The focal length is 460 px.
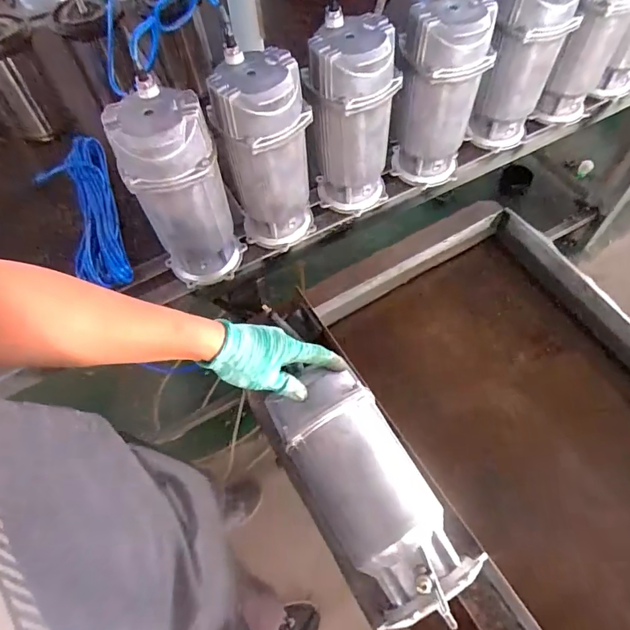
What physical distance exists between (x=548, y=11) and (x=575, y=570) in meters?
0.897

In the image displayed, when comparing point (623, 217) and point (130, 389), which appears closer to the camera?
point (130, 389)

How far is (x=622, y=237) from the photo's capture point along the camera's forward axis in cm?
184.7

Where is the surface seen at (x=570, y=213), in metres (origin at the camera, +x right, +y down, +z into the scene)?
(0.941, -0.374, 1.694)

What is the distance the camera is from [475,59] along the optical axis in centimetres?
70.0

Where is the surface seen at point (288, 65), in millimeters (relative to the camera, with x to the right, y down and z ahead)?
(-36, -340, 626)

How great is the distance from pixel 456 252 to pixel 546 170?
1.576 metres

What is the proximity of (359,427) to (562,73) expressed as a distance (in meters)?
0.799

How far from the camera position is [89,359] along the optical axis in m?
0.461

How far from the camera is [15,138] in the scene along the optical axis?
41.11 inches

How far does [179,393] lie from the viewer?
1330mm

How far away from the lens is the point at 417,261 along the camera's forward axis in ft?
2.817

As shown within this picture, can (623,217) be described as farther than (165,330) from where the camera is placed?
Yes

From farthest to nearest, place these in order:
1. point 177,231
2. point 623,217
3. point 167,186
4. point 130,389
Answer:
point 623,217 → point 130,389 → point 177,231 → point 167,186

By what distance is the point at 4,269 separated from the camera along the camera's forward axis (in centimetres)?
41.5

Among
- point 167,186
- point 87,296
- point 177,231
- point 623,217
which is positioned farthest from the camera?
point 623,217

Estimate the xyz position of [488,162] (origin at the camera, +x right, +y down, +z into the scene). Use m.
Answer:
(0.362, -0.318, 0.958)

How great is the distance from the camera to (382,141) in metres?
0.731

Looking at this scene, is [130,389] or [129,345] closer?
[129,345]

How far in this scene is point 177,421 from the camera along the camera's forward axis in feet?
4.351

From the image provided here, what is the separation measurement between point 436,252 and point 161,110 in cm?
52.4

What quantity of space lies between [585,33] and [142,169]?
2.593ft

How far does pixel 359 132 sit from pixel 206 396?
90.2cm
